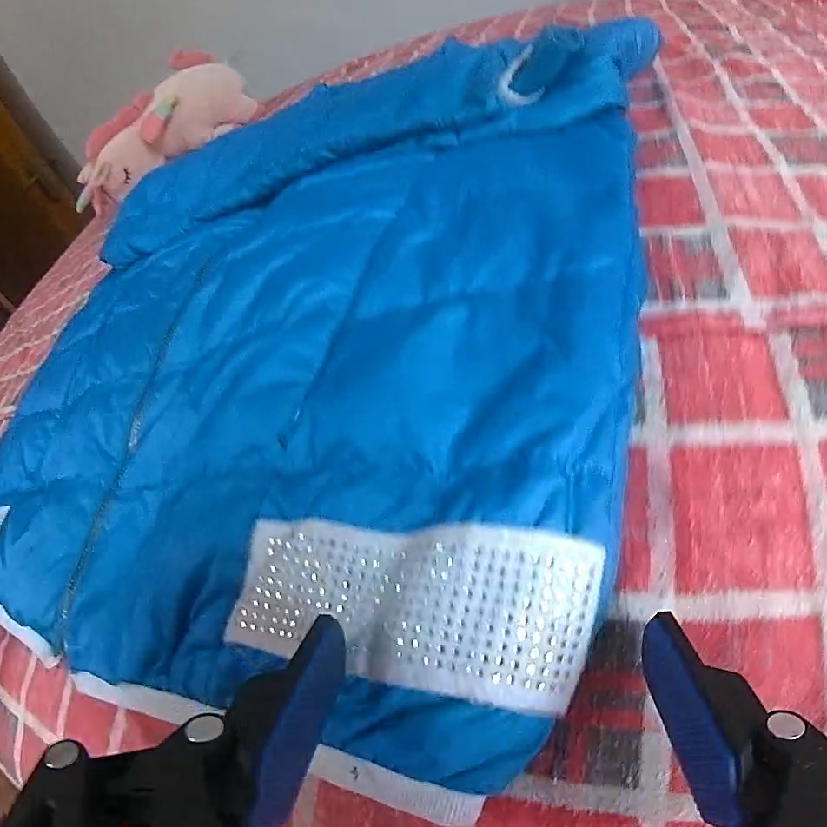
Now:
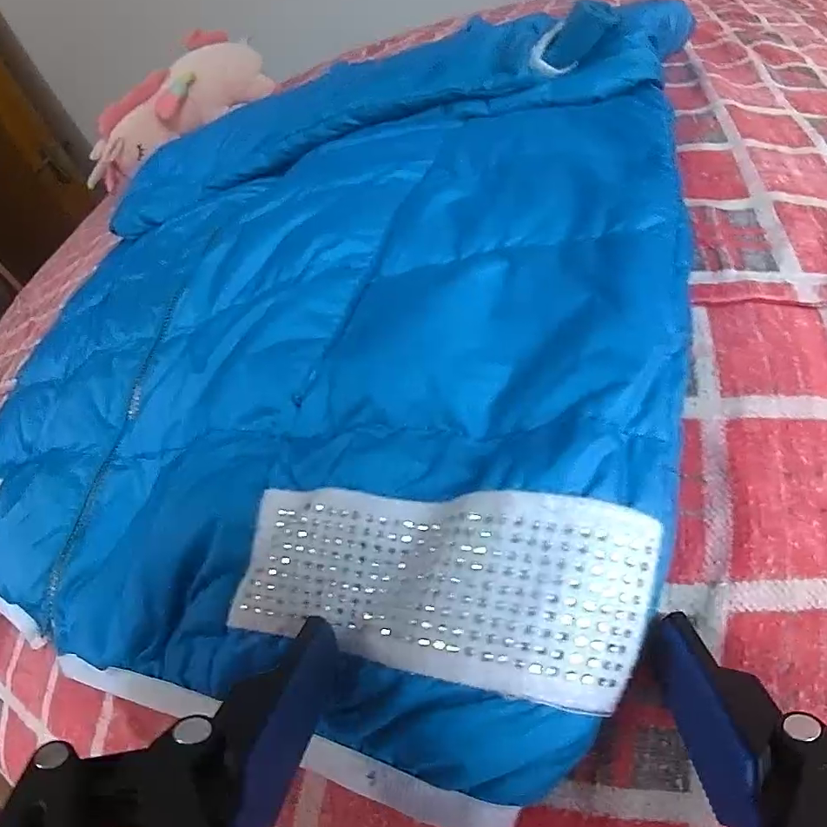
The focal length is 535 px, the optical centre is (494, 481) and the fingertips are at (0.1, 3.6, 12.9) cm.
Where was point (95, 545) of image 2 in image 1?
[103, 572]
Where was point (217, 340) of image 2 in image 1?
[210, 380]
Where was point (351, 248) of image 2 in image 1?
[329, 291]
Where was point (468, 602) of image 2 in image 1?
[436, 621]
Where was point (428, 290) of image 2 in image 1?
[399, 332]
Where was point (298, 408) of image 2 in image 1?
[284, 447]
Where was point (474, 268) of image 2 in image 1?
[439, 313]
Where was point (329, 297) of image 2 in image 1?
[309, 340]
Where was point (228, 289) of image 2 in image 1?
[217, 328]
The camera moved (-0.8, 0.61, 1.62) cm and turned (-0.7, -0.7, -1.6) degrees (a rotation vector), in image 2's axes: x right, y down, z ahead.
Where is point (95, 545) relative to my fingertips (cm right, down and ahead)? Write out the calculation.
Same point in image 1: (103, 572)
Lens distortion: too large to triangulate
Estimated depth: about 15.7 cm
Right of the camera: about -14.9 cm
Down from the camera: about 2.4 cm
From the fingertips = (right, down, depth) - fingertips = (-14.9, 2.4, 15.7) - (0.1, 3.6, 12.9) = (-15.0, -1.2, 2.8) cm
Between the fingers? no
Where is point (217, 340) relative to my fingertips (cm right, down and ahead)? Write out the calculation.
Same point in image 1: (210, 380)
Lens distortion: too large to triangulate
Estimated depth: about 17.1 cm
Right of the camera: about -10.1 cm
Down from the camera: about -5.1 cm
From the fingertips = (right, down, depth) - fingertips = (-10.1, -5.1, 17.1) - (0.1, 3.6, 12.9) = (-10.2, -8.7, 4.2) cm
Between the fingers? no
